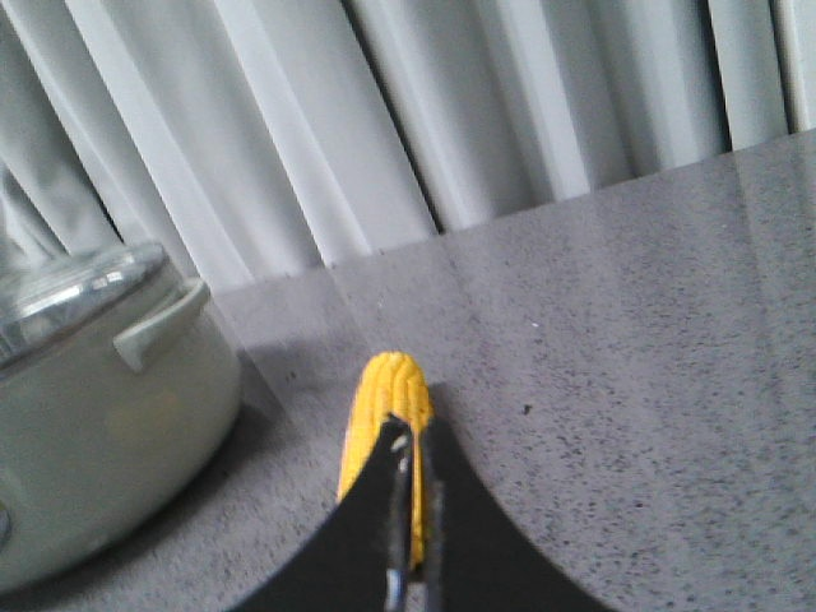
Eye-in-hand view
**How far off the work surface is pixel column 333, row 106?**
16.8 centimeters

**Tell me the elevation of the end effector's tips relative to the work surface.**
14.8 centimeters

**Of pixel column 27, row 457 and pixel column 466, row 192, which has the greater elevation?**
pixel column 27, row 457

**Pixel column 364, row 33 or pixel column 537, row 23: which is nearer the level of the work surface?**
pixel column 537, row 23

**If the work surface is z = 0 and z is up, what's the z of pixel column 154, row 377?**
8.7 centimeters

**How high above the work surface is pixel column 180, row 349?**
9.0 centimeters

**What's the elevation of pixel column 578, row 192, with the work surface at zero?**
0.0 centimeters

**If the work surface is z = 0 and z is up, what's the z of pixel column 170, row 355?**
9.2 centimeters

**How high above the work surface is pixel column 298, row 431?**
0.0 centimeters

